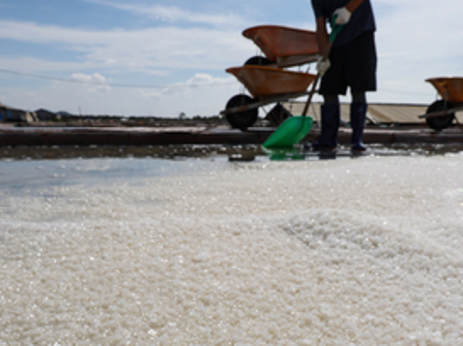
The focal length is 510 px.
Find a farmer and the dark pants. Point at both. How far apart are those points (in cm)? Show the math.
Farmer: pixel (350, 41), depth ~ 364.5 cm
Dark pants: pixel (351, 66), depth ~ 368.1 cm
Offset in the image plane ~ 17.2 cm
Depth offset = 368.1 - 364.5 = 3.6 cm
Distance = sqrt(offset in the image plane**2 + depth offset**2) = sqrt(17.2**2 + 3.6**2) = 17.6 cm
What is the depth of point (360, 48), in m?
3.652
